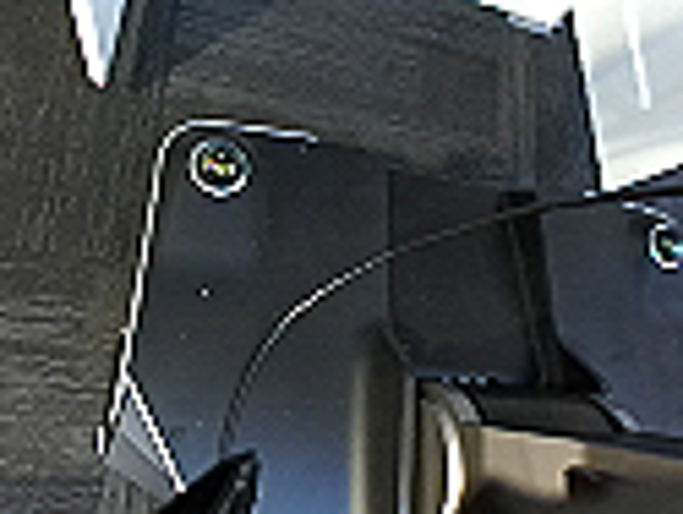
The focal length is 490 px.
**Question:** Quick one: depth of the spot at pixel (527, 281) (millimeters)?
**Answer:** 563mm.

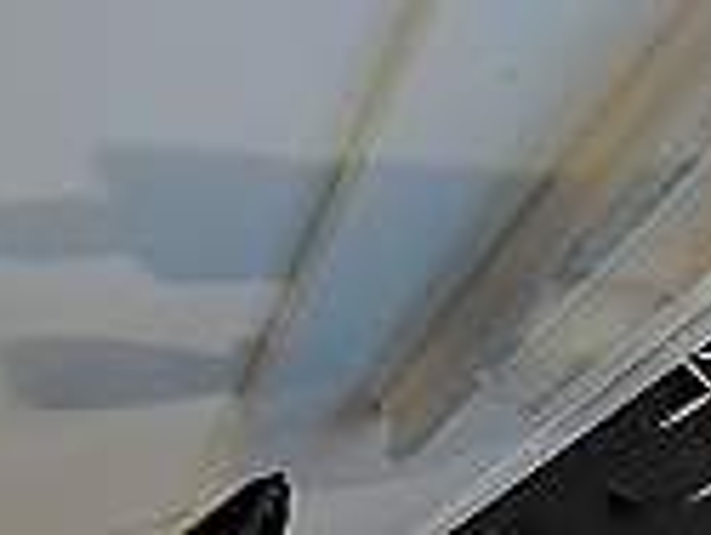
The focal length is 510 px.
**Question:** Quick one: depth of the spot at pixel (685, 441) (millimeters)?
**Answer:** 1666mm.

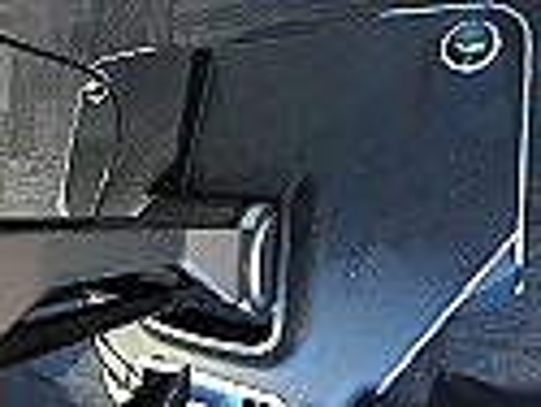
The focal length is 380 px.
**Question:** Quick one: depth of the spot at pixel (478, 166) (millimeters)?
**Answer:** 396mm.

